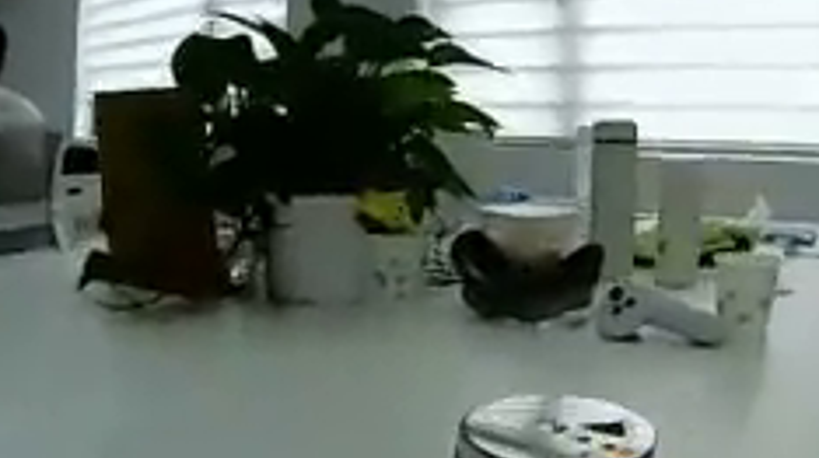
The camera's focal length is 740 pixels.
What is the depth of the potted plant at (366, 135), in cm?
83.0
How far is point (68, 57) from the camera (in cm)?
420.6
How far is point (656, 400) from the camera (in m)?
0.50
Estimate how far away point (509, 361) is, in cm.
61.1
